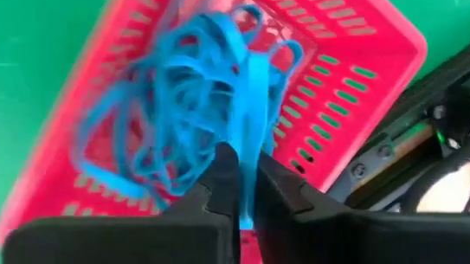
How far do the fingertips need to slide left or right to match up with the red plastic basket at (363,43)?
right 5.6 centimetres
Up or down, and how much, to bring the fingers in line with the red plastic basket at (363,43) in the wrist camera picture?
up 3.9 centimetres
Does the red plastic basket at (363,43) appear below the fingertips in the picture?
no
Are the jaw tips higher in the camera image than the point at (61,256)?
yes
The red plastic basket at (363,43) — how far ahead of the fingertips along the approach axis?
3.3 centimetres
